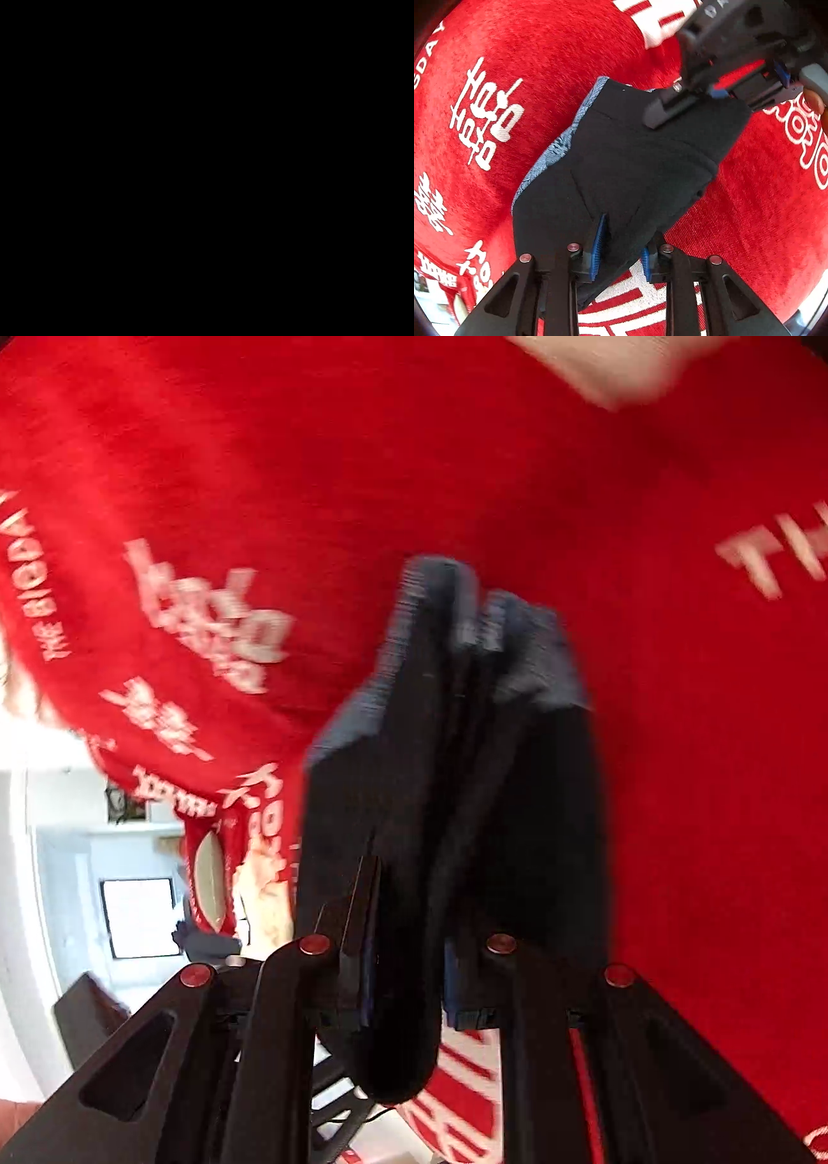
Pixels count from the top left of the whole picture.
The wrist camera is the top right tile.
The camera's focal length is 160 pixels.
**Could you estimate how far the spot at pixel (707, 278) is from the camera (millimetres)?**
58mm

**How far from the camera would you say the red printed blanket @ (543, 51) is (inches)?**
5.7in

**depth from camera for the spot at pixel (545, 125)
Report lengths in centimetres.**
22.2cm

